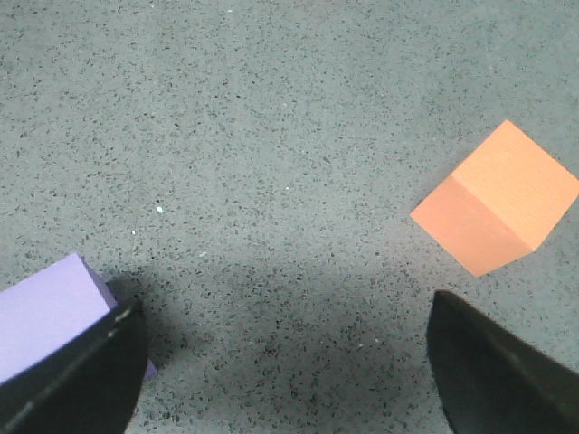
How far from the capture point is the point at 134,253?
0.268m

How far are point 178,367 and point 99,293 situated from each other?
0.074 meters

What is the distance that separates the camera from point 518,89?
1.204ft

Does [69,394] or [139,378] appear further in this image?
[139,378]

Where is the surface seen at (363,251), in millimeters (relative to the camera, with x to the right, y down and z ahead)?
(50, 30, 291)

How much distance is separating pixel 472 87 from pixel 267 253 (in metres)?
0.220

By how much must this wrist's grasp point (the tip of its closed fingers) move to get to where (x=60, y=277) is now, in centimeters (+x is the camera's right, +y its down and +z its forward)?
(-10.3, -0.1, 8.3)

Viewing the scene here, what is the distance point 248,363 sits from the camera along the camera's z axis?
10.01 inches

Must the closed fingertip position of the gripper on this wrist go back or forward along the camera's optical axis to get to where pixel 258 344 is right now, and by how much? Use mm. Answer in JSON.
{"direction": "forward", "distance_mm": 142}

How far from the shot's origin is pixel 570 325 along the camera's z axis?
0.294 meters

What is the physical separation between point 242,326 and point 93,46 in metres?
0.223

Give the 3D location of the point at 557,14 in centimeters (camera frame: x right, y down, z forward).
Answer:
(24.9, -17.6, 41.2)

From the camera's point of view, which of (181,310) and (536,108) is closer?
(181,310)

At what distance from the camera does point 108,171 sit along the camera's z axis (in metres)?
0.285

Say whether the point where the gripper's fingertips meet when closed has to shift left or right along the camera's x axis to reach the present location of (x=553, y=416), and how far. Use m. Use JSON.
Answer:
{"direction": "right", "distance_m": 0.035}

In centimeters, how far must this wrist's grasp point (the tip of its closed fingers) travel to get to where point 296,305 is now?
15.7

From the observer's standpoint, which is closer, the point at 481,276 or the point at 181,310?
the point at 181,310

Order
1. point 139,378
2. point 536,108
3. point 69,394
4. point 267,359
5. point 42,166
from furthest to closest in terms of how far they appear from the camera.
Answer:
point 536,108 > point 42,166 > point 267,359 > point 139,378 > point 69,394

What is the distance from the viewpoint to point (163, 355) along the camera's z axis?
9.80 inches

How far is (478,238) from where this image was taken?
0.879 ft

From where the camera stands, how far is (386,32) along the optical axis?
37.0 centimetres

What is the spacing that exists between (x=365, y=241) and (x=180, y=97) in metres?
0.163

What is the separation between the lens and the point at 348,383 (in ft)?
0.848

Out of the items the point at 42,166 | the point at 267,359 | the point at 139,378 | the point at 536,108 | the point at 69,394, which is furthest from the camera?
the point at 536,108

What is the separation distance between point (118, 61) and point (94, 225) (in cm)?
12.4

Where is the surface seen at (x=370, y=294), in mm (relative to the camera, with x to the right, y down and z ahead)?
(53, 55, 281)

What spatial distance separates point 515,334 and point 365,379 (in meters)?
0.104
